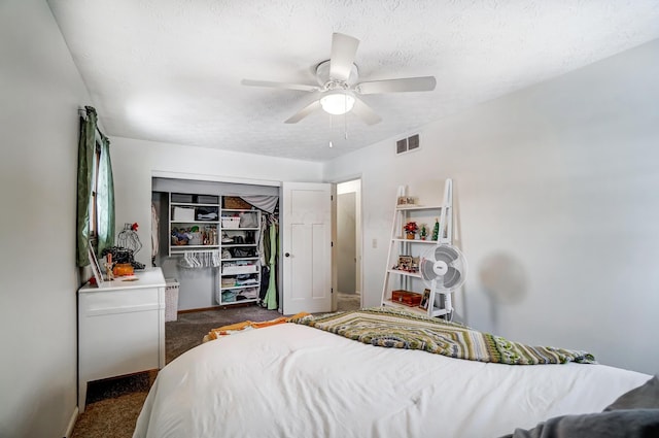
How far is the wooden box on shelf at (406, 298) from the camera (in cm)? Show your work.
Endpoints: (391, 294), (421, 301)
Real size ≈ 31.3 cm
Size in pixels = √((421 − 391)² + (301 − 294)²) = 31 px
Focal length ≈ 310 px
Distance = focal length × real size ÷ size in pixels = 310 × 31.3 ÷ 31 = 313.0 cm
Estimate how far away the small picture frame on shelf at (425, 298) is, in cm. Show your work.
Endpoints: (428, 288), (423, 308)
Real size ≈ 19.9 cm
Size in pixels = √((428 − 423)² + (308 − 288)²) = 21 px
Distance = focal length × real size ÷ size in pixels = 310 × 19.9 ÷ 21 = 293.8 cm
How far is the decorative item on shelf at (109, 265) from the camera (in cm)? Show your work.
Endpoints: (108, 253), (110, 280)
Real size ≈ 23.6 cm
Size in pixels = √((110 − 108)² + (280 − 253)²) = 27 px
Distance = focal length × real size ÷ size in pixels = 310 × 23.6 ÷ 27 = 271.0 cm
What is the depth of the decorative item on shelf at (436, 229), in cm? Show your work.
Endpoints: (436, 218), (434, 240)
Real size ≈ 22.0 cm
Size in pixels = √((436 − 434)² + (240 − 218)²) = 22 px
Distance = focal length × real size ÷ size in pixels = 310 × 22.0 ÷ 22 = 310.0 cm
